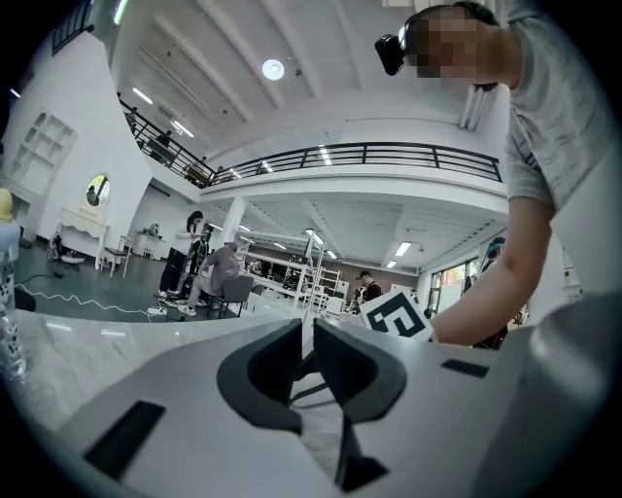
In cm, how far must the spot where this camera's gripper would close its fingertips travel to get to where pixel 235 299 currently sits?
207.9

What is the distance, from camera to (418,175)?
1.616 m

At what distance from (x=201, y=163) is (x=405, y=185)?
5942mm

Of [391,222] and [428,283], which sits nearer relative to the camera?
[391,222]

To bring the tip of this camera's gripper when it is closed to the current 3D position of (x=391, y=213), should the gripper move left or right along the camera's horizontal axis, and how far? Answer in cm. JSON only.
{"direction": "right", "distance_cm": 166.7}

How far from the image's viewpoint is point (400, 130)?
233.8cm

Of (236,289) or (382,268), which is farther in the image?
(382,268)

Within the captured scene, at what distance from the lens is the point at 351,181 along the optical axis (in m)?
2.078

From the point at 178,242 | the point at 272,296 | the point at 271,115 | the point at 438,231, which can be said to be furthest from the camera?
the point at 272,296

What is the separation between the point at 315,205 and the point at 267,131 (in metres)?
3.269

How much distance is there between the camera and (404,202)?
1868mm

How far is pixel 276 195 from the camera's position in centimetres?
273.6

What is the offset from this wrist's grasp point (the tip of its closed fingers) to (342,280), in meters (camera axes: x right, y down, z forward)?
(1.380, 1.387, 5.892)

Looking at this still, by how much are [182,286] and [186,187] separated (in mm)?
3380

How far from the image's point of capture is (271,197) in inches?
112.40

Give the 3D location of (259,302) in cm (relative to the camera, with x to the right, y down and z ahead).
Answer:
(-94.5, 107.8, 261.4)

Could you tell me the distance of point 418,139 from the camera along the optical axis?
2152 millimetres

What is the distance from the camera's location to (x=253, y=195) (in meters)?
2.920

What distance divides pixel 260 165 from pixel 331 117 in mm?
2328

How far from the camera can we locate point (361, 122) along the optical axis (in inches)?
110.19

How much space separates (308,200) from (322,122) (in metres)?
2.416

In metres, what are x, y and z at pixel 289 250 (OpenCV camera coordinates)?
(-0.912, 0.176, 6.466)

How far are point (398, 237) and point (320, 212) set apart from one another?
215.6cm

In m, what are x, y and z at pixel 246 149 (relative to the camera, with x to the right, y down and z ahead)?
(-3.087, -4.755, 6.077)

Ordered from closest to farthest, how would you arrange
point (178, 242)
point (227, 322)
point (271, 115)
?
point (227, 322) → point (178, 242) → point (271, 115)

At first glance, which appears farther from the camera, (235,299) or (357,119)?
(357,119)

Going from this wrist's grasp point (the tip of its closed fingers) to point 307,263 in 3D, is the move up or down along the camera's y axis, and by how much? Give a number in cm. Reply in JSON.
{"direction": "down", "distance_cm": 19.2}
